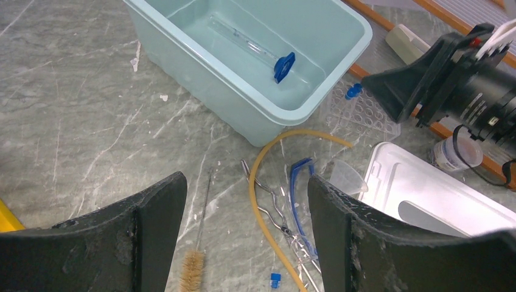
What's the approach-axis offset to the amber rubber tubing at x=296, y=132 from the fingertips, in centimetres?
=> 21.0 centimetres
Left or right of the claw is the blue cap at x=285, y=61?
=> right
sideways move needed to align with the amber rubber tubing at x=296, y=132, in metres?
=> 0.068 metres to the right
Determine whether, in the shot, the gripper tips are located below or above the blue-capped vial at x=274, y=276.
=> above
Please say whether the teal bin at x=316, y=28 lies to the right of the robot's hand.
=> yes
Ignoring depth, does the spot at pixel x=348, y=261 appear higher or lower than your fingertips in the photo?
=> lower
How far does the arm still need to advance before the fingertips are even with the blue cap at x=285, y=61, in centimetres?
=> 29.6 centimetres
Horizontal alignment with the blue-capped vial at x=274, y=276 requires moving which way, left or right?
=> right
